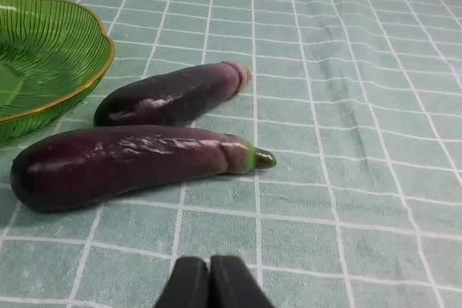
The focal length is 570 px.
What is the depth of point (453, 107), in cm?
48.3
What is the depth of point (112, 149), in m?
0.331
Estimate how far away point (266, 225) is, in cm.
34.0
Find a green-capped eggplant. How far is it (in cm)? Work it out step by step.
Pixel: (84, 166)
Edges: (10, 182), (234, 136)
Size in the image = √((234 − 10)² + (182 − 136)²) = 229 px
Real size ≈ 14.2 cm
Distance from the camera = focal length × real size / size in the image = 570 × 14.2 / 229 = 35.3 cm
